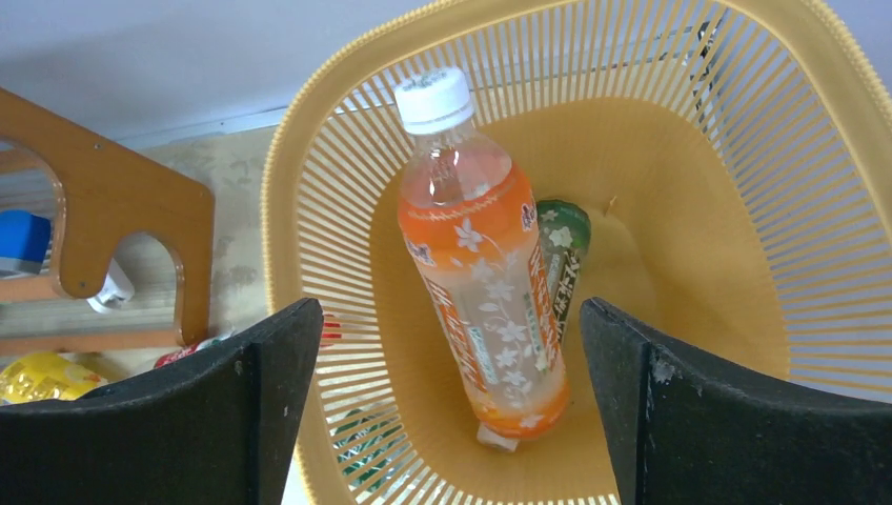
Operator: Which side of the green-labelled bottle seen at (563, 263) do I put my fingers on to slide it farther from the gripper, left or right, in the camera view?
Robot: Left.
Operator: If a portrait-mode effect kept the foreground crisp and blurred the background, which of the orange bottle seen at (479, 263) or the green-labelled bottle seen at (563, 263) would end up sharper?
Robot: The orange bottle.
